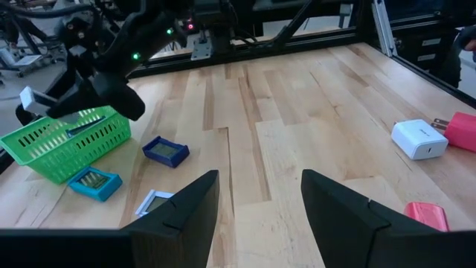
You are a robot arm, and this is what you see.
1. How far should you strafe to line up with the white charger at (417, 138)?
right: 7.7 in
2. to point at the blue charger at (97, 183) how must the gripper move in left right and up down
left: 7.8 in, down: 4.3 in
3. In this image, is the white plug block at (37, 101) less than 16 in from the tips of the fingers? Return a boolean.
true
4. How far does the hand have to reach forward to get level with the blue charger at (97, 183)?
6.9 in
